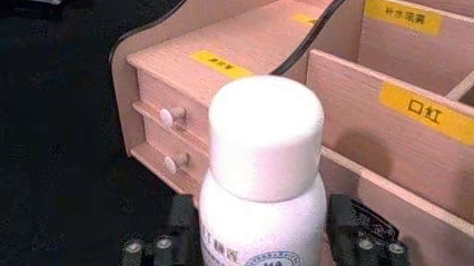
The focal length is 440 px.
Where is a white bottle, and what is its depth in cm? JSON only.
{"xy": [262, 199], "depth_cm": 12.4}
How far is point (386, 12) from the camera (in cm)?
28.0
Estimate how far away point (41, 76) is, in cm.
44.6
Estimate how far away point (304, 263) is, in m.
0.137
